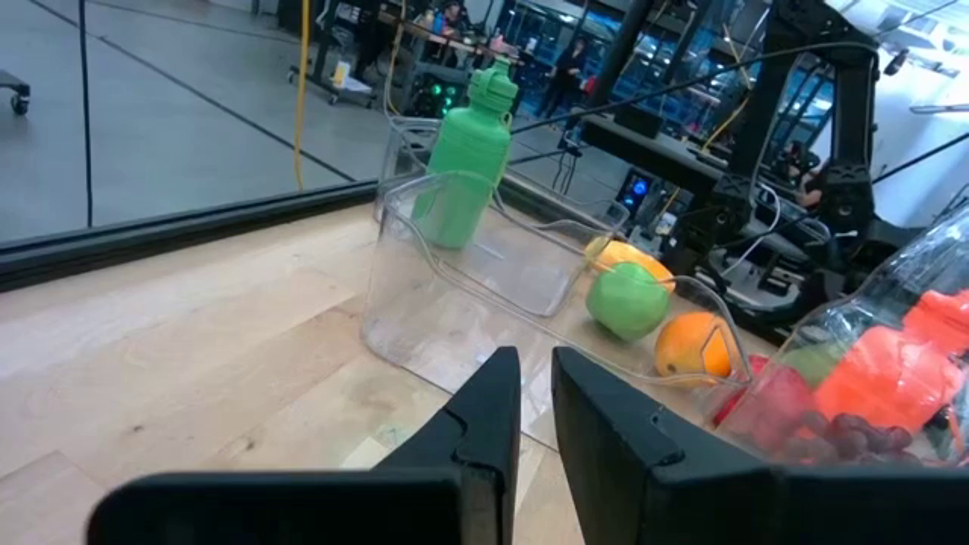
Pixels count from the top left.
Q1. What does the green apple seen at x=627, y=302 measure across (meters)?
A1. About 0.073 metres

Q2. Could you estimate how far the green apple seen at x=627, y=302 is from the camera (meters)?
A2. About 0.478 metres

